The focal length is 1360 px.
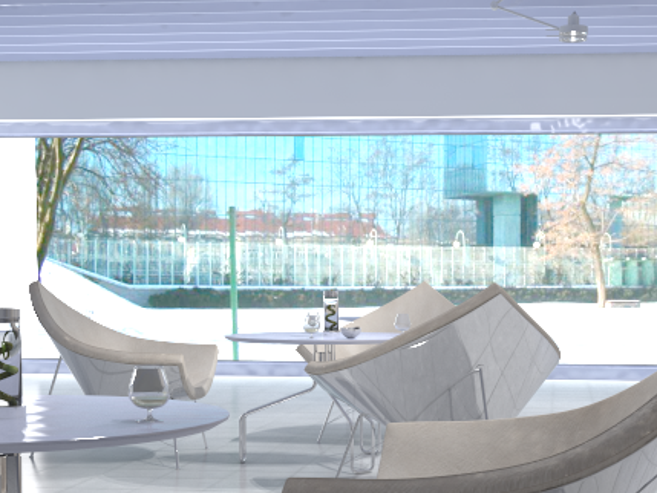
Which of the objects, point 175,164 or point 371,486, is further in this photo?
point 175,164

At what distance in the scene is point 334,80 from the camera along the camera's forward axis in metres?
10.6

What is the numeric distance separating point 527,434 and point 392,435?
11.0 inches

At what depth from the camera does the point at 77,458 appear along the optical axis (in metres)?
5.82

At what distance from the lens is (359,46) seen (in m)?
10.1

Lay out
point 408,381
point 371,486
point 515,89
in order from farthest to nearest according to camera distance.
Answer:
1. point 515,89
2. point 408,381
3. point 371,486

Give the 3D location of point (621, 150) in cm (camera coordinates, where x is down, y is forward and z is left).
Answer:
(-84, 1192, -257)

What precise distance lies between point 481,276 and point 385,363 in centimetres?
763

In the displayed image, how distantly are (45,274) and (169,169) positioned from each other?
1.53 meters

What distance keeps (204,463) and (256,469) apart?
30 centimetres

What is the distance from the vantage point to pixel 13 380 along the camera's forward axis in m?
2.31

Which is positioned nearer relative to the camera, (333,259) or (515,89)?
(515,89)

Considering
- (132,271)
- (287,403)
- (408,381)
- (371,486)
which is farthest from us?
(132,271)

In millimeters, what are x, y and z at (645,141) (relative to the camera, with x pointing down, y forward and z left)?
(-917, 11880, -2774)

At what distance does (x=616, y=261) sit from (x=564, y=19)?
3300 millimetres

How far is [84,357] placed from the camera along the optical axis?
544 cm

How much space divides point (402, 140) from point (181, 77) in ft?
7.72

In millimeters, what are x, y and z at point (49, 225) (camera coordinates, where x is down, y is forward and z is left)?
(-176, 12776, 2557)

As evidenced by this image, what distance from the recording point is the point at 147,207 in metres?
12.6

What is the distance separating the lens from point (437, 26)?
30.6 feet

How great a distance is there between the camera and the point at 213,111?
1070 cm

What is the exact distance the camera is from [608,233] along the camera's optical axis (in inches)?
469

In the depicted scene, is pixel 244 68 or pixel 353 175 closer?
pixel 244 68
